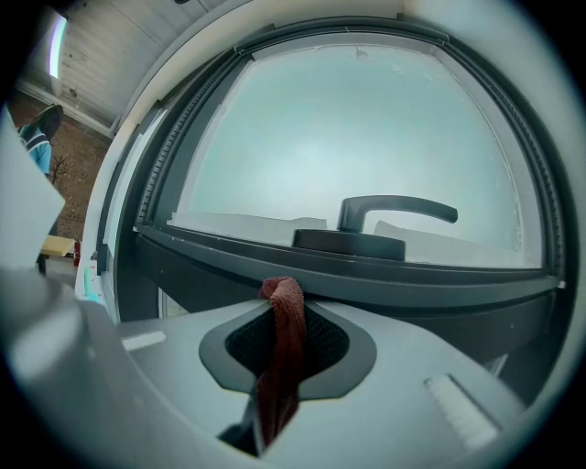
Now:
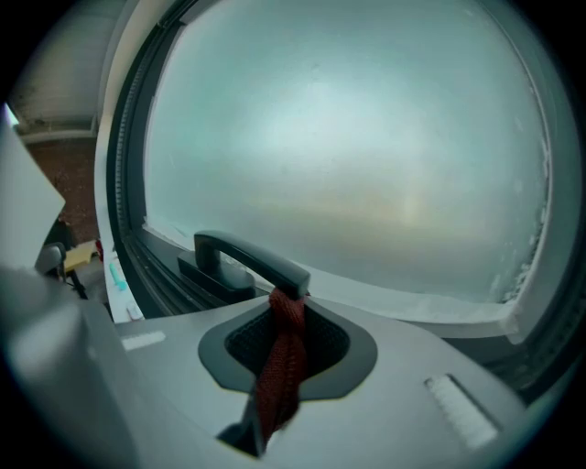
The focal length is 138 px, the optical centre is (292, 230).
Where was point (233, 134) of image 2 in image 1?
[359, 146]
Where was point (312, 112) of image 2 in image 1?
[411, 148]
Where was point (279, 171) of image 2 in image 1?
[400, 173]
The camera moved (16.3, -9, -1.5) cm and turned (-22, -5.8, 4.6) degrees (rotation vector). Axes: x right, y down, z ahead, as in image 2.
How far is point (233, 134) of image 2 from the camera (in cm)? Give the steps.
In image 1: (359, 146)
Lens distortion: too large to triangulate
Depth by eye ≈ 12.1 cm
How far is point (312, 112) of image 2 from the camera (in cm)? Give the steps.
In image 1: (411, 148)
Lens distortion: too large to triangulate
Depth by eye ≈ 9.0 cm
